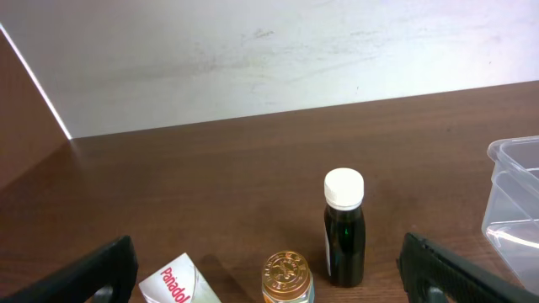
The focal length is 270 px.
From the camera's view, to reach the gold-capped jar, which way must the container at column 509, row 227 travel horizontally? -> left
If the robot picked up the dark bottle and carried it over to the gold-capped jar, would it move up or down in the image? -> down
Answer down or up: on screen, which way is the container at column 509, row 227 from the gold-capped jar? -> up
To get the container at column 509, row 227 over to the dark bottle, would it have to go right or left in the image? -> left
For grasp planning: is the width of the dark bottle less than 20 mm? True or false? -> false
